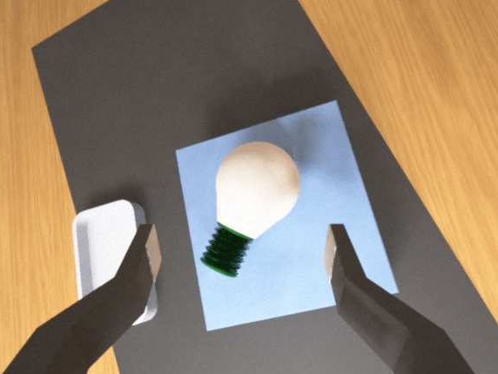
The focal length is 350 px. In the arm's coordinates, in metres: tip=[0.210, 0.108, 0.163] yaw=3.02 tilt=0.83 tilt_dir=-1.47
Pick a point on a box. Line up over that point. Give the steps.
Box: at (296, 239)
Spot straight below the gripper: (271, 246)
Error right in the picture ≈ 0.018 m
Error up in the picture ≈ 0.005 m
Picture right, in the arm's axes = (cos(yaw), sin(yaw)) = (cos(3.02), sin(3.02)) = (-0.993, 0.121)
Picture up, in the arm's axes = (-sin(yaw), cos(yaw)) = (-0.121, -0.993)
Move = error right × picture right + error up × picture up = 0.018 × (-0.993, 0.121) + 0.005 × (-0.121, -0.993) = (-0.018, -0.003) m
Target = tip + move = (0.210, 0.108) + (-0.018, -0.003) = (0.192, 0.105) m
Length of the move = √((-0.018)² + (-0.003)²) = 0.018 m
Lined up before moving (within 0.02 m)? 0.018 < 0.02, so yes
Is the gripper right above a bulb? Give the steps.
Bulb: at (249, 201)
Spot straight below the gripper: (271, 246)
Error right in the picture ≈ -0.003 m
Error up in the picture ≈ 0.024 m
Picture right, in the arm's axes = (cos(yaw), sin(yaw)) = (cos(3.02), sin(3.02)) = (-0.993, 0.121)
Picture up, in the arm's axes = (-sin(yaw), cos(yaw)) = (-0.121, -0.993)
Move = error right × picture right + error up × picture up = -0.003 × (-0.993, 0.121) + 0.024 × (-0.121, -0.993) = (0.000, -0.024) m
Target = tip + move = (0.210, 0.108) + (0.000, -0.024) = (0.210, 0.084) m
Length of the move = √(0.000² + (-0.024)²) = 0.024 m
Lined up (within 0.02 m)? 0.024 ≥ 0.02, so no
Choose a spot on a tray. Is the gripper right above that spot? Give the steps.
Tray: at (106, 247)
Spot straight below the gripper: (271, 246)
Error right in the picture ≈ -0.160 m
Error up in the picture ≈ 0.002 m
Picture right, in the arm's axes = (cos(yaw), sin(yaw)) = (cos(3.02), sin(3.02)) = (-0.993, 0.121)
Picture up, in the arm's axes = (-sin(yaw), cos(yaw)) = (-0.121, -0.993)
Move = error right × picture right + error up × picture up = -0.160 × (-0.993, 0.121) + 0.002 × (-0.121, -0.993) = (0.159, -0.021) m
Target = tip + move = (0.210, 0.108) + (0.159, -0.021) = (0.369, 0.087) m
Length of the move = √(0.159² + (-0.021)²) = 0.160 m
Lined up (within 0.02 m)? 0.160 ≥ 0.02, so no
